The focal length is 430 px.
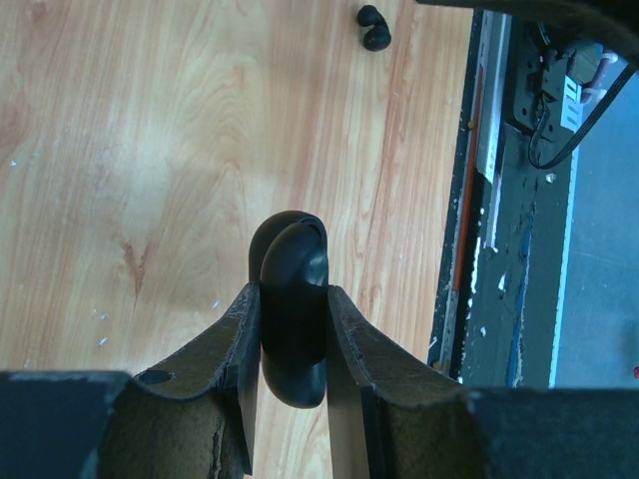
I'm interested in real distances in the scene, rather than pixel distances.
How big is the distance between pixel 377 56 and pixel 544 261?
0.23 metres

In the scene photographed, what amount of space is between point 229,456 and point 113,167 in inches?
6.21

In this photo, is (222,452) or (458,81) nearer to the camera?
(222,452)

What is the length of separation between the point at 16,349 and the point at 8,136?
0.09 metres

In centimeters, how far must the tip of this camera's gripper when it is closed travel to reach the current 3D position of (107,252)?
9.5

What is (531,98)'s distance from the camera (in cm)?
36.4

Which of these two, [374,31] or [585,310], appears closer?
[374,31]

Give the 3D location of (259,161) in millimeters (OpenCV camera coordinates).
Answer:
(-33, -42, 229)

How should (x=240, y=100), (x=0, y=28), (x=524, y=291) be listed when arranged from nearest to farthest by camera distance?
(x=0, y=28)
(x=240, y=100)
(x=524, y=291)

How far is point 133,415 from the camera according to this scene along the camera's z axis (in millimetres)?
37

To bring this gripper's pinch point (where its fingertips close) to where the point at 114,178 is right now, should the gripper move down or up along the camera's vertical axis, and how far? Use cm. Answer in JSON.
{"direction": "up", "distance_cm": 4.6}

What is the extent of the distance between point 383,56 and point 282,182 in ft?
0.37

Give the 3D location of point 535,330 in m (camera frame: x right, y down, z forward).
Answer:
(0.183, 0.078, 0.372)

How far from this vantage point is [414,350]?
29.6 cm

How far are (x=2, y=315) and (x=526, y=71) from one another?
392 millimetres

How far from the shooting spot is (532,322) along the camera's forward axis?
37.0 centimetres

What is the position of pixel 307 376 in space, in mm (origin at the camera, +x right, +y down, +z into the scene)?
(-4, 43, 134)

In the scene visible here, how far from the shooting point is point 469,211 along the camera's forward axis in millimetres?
339

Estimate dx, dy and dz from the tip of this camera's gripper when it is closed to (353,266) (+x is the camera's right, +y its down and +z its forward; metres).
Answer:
(0.029, -0.002, 0.116)

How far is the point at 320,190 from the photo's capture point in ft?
0.82

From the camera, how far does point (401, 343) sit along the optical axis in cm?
28.8

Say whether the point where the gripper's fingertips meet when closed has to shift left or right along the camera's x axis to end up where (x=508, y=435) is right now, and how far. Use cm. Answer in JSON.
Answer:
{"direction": "right", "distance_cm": 2.3}

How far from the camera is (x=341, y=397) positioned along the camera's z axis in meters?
0.10

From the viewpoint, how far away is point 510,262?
1.167ft

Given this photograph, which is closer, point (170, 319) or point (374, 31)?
point (170, 319)

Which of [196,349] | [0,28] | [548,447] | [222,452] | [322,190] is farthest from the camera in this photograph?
[322,190]

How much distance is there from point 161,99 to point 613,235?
0.46 metres
